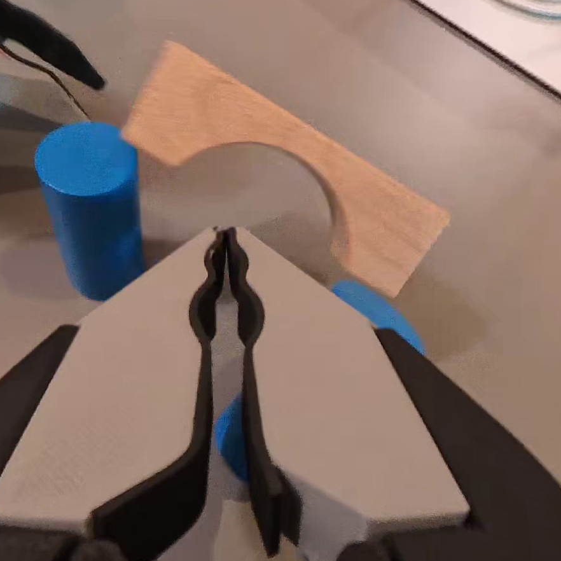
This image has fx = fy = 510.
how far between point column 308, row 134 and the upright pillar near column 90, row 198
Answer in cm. 6.4 cm
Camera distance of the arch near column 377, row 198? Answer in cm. 15.2 cm
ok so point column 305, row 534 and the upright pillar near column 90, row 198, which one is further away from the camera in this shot The upright pillar near column 90, row 198
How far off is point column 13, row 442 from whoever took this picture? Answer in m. 0.069 m
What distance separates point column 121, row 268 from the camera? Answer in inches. 6.9 in
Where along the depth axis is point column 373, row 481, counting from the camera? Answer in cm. 7.0 cm
